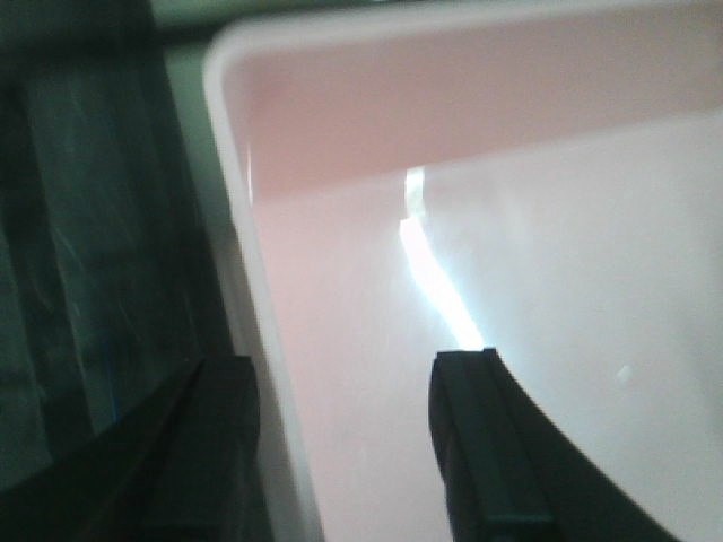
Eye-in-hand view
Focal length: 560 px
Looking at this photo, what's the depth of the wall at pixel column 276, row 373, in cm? 14.9 cm
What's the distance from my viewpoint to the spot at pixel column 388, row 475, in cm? 22.1 cm
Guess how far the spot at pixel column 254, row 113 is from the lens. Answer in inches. 6.9 in
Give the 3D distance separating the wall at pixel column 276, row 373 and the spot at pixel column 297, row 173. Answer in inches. 3.9 in
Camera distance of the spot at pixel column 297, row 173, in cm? 22.4 cm
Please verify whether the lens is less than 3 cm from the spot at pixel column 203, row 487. Nope
